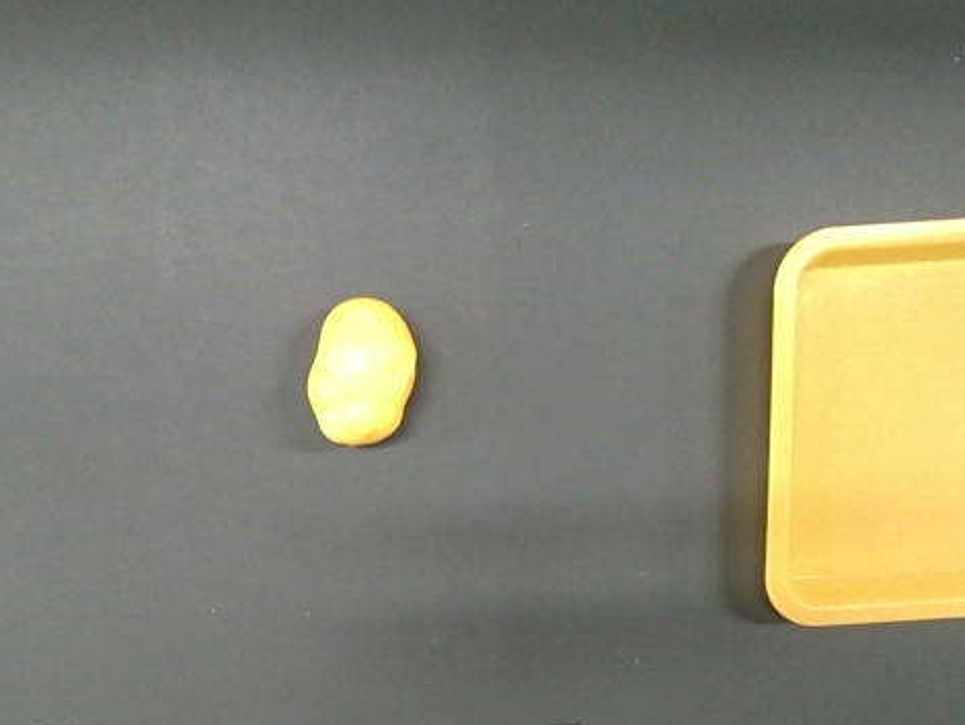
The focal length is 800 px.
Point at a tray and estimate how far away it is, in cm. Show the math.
Position in the image: (896, 315)
Edges: (891, 224), (891, 619)
Span in the image = 619 − 224 = 395 px
Real span ≈ 26.0 cm
Distance = focal length × real span / span in the image = 800 × 26.0 / 395 = 52.7 cm
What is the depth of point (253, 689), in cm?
57.9
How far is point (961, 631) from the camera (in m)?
0.57
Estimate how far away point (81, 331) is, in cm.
53.4
